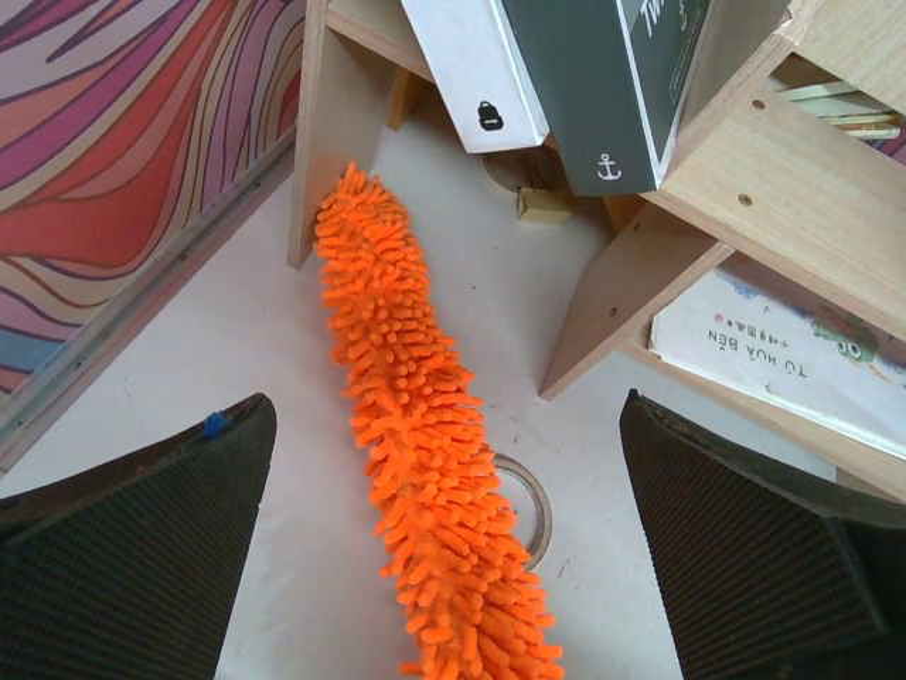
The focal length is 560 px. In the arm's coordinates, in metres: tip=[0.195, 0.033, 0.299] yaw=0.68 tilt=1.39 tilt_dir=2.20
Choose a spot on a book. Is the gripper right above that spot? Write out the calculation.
Book: at (612, 63)
Spot straight below the gripper: (330, 553)
Offset right in the picture ≈ 0.057 m
Offset up in the picture ≈ 0.136 m
Picture right, in the arm's axes = (cos(yaw), sin(yaw)) = (cos(0.68), sin(0.68)) = (0.778, 0.629)
Picture up, in the arm's axes = (-sin(yaw), cos(yaw)) = (-0.629, 0.778)
Move = offset right * picture right + offset up * picture up = 0.057 * (0.778, 0.629) + 0.136 * (-0.629, 0.778) = (-0.041, 0.142) m
Goal = tip + move = (0.195, 0.033) + (-0.041, 0.142) = (0.154, 0.175) m
Distance to move = sqrt((-0.041)^2 + 0.142^2) = 0.148 m
Lined up (within 0.02 m)? 0.148 >= 0.02, so no
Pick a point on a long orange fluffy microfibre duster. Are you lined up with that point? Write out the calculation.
Long orange fluffy microfibre duster: at (479, 619)
Spot straight below the gripper: (330, 553)
Offset right in the picture ≈ 0.072 m
Offset up in the picture ≈ -0.045 m
Picture right, in the arm's axes = (cos(yaw), sin(yaw)) = (cos(0.68), sin(0.68)) = (0.778, 0.629)
Picture up, in the arm's axes = (-sin(yaw), cos(yaw)) = (-0.629, 0.778)
Move = offset right * picture right + offset up * picture up = 0.072 * (0.778, 0.629) + (-0.045) * (-0.629, 0.778) = (0.084, 0.010) m
Goal = tip + move = (0.195, 0.033) + (0.084, 0.010) = (0.279, 0.043) m
Distance to move = sqrt(0.084^2 + 0.010^2) = 0.085 m
Lined up (within 0.02 m)? 0.085 >= 0.02, so no
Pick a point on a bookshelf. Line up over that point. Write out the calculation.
Bookshelf: at (772, 184)
Spot straight below the gripper: (330, 553)
Offset right in the picture ≈ 0.208 m
Offset up in the picture ≈ 0.178 m
Picture right, in the arm's axes = (cos(yaw), sin(yaw)) = (cos(0.68), sin(0.68)) = (0.778, 0.629)
Picture up, in the arm's axes = (-sin(yaw), cos(yaw)) = (-0.629, 0.778)
Move = offset right * picture right + offset up * picture up = 0.208 * (0.778, 0.629) + 0.178 * (-0.629, 0.778) = (0.050, 0.269) m
Goal = tip + move = (0.195, 0.033) + (0.050, 0.269) = (0.245, 0.302) m
Distance to move = sqrt(0.050^2 + 0.269^2) = 0.274 m
Lined up before the move (within 0.02 m)? 0.274 >= 0.02, so no
